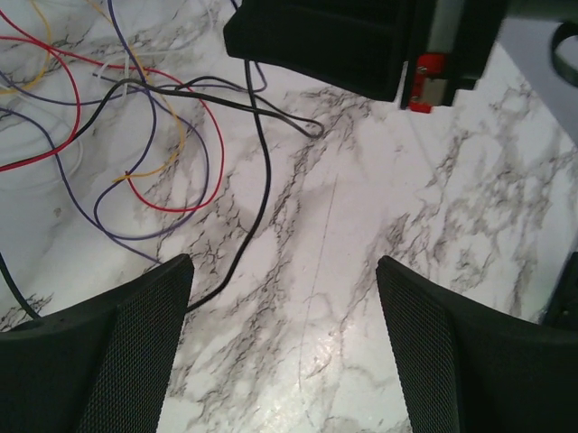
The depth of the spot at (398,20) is 4 inches.
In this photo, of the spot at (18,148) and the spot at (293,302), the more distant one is the spot at (293,302).
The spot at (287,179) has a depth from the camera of 12 inches.
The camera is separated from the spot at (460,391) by 3 inches.
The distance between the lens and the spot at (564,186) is 18 inches.
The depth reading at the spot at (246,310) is 11 inches.
